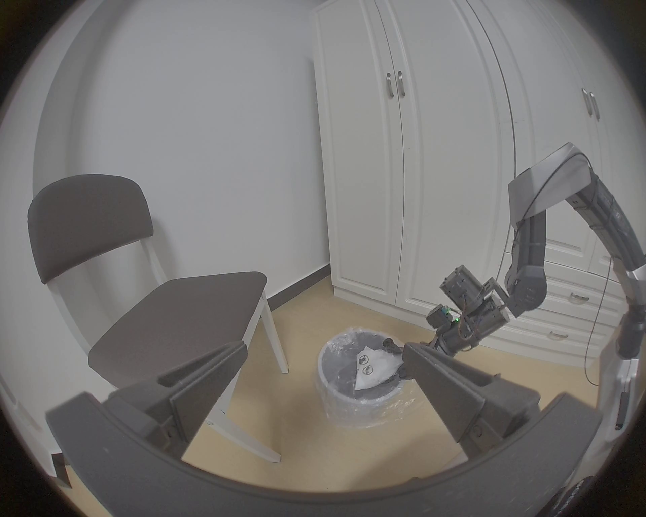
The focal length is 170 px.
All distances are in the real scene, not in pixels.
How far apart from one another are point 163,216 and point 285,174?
63.6cm

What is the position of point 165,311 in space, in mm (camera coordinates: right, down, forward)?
(-355, 118, 301)

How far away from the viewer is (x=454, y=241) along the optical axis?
1.818 feet

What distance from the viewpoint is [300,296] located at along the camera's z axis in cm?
114.7

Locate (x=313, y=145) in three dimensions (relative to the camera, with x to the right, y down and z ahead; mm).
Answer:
(-61, -732, 1001)

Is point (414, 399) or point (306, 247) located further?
point (306, 247)

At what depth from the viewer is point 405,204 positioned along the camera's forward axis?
632 millimetres

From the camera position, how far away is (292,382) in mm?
569

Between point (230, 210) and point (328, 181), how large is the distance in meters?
0.486

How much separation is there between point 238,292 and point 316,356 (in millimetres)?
484

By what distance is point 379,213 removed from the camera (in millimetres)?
719

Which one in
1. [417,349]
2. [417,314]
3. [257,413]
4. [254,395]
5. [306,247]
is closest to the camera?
[417,349]

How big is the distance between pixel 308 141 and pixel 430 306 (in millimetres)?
1137

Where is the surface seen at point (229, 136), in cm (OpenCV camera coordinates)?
(-41.2, -54.6, 61.9)

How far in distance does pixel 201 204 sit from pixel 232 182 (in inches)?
6.68

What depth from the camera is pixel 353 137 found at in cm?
66.2

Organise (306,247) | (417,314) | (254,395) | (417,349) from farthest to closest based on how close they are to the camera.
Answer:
(306,247) → (417,314) → (254,395) → (417,349)

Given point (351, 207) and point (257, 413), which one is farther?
point (351, 207)

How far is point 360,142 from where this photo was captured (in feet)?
2.142

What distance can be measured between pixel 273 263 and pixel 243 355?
2.975 ft

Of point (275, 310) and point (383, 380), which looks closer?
point (383, 380)

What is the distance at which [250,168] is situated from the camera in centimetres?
73.5

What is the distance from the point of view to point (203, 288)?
396 millimetres
